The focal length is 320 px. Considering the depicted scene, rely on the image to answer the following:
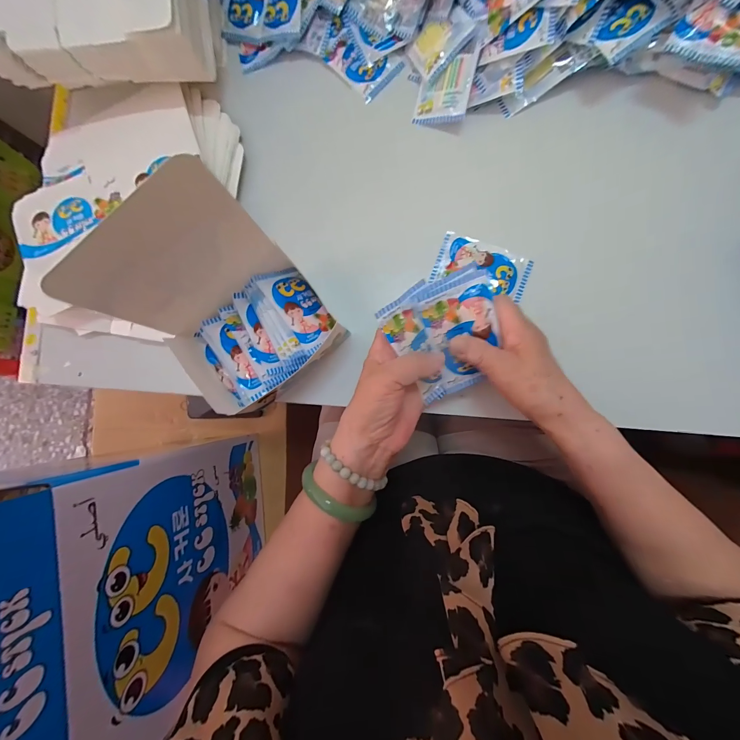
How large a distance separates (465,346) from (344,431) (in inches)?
5.24

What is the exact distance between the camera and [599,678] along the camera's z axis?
0.174 metres

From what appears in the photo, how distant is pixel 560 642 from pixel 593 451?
0.474 ft

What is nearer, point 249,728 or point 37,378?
point 249,728

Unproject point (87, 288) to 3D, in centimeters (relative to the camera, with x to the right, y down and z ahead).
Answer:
(-20.2, -5.8, 22.6)

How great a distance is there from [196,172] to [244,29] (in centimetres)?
34.4

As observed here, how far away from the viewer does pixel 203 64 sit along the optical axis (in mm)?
364

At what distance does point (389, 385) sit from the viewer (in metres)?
0.258

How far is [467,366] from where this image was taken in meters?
0.307

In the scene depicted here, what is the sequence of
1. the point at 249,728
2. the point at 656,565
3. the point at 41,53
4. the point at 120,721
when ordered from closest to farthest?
1. the point at 249,728
2. the point at 656,565
3. the point at 120,721
4. the point at 41,53

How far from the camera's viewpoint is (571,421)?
0.853ft

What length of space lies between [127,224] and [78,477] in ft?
0.817

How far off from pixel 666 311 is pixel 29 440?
1.811 metres

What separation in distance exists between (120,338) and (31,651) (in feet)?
1.003

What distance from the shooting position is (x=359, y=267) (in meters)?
0.488

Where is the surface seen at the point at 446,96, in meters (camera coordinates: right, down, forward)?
(0.087, -0.311, 0.361)

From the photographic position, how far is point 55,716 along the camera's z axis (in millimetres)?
249

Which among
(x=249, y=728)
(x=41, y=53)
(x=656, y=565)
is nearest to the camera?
(x=249, y=728)

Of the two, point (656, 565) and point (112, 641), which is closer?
point (656, 565)

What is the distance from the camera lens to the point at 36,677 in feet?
0.787

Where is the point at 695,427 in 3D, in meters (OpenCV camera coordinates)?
(0.384, 0.067, 0.375)

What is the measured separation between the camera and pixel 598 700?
0.522 ft

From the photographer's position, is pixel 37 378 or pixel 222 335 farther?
pixel 37 378
